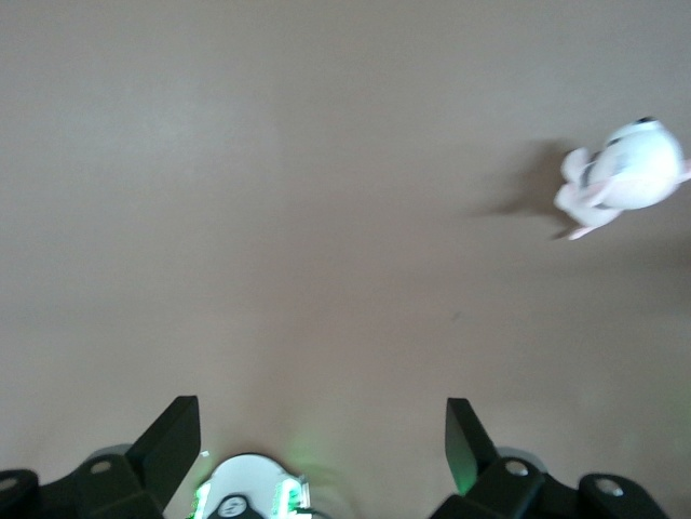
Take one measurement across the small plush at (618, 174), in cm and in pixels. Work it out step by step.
Physical span ~ 9.0 cm
Opposite edges: (605, 145), (633, 208)
Span in the image = sqrt((633 - 605)**2 + (208 - 145)**2) = 69 px
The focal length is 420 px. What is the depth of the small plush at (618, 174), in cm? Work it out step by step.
Distance from the camera = focal length * physical span / span in the image = 420 * 9.0 / 69 = 54.8 cm
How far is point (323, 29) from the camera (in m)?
0.607
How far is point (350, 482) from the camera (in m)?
0.797
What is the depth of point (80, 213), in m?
0.660
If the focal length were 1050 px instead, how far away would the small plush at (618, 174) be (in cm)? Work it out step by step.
Distance from the camera = focal length * physical span / span in the image = 1050 * 9.0 / 69 = 137.0 cm
